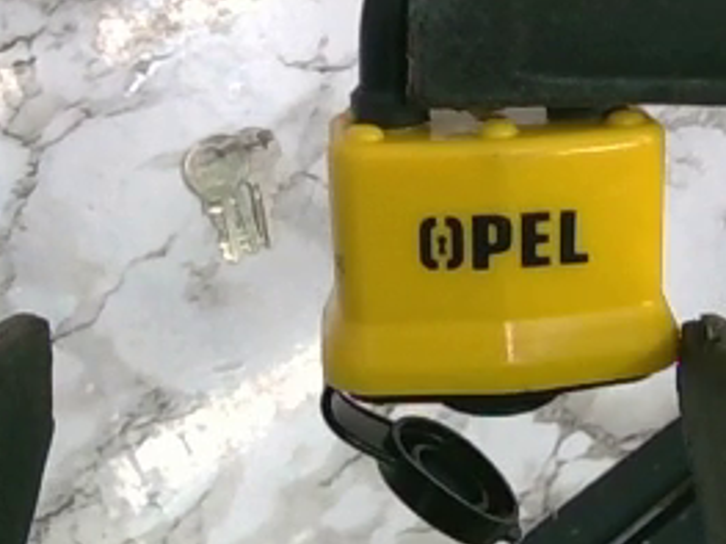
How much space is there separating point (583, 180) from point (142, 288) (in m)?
0.235

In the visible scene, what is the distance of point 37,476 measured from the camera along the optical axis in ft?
0.477

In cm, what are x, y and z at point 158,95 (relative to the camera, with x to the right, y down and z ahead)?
(-6.6, -5.8, 35.3)

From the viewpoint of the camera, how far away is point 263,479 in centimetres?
36.7

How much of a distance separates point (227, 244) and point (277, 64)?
0.213 ft

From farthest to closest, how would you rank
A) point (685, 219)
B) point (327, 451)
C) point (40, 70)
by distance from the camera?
point (685, 219) → point (327, 451) → point (40, 70)

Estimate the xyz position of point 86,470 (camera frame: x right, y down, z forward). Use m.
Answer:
(-0.085, 0.061, 0.340)

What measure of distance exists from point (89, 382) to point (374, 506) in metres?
0.110

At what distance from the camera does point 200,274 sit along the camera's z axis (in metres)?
0.358

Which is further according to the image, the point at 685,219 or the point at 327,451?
the point at 685,219

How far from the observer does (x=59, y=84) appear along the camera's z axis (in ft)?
1.111

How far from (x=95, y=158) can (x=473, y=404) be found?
0.737 ft

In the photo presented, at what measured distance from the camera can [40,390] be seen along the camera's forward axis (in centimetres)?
14.6

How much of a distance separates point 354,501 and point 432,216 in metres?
0.259

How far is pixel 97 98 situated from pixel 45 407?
213 mm

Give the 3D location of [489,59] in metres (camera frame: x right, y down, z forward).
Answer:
(0.016, -0.026, 0.133)

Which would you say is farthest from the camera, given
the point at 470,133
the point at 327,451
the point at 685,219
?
the point at 685,219

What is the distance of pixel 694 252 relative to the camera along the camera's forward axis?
0.462m

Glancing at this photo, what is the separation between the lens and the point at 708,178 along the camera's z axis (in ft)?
1.534

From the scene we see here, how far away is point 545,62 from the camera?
0.435 feet

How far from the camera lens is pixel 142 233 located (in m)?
0.350

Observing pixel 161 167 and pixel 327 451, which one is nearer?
pixel 161 167
